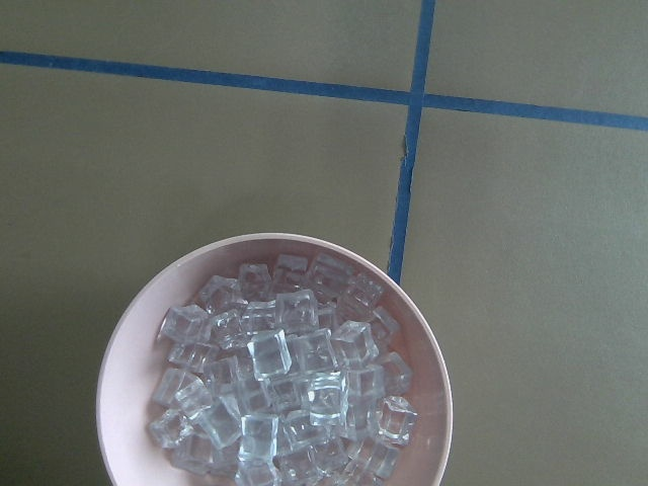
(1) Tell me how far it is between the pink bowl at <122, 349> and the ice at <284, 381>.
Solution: ~10.1 cm
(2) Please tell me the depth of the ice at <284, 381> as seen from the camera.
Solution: ~30.2 cm
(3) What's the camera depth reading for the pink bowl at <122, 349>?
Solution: ~27.9 cm
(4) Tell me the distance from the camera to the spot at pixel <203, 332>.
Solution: ~31.6 cm
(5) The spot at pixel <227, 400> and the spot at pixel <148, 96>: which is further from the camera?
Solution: the spot at pixel <148, 96>
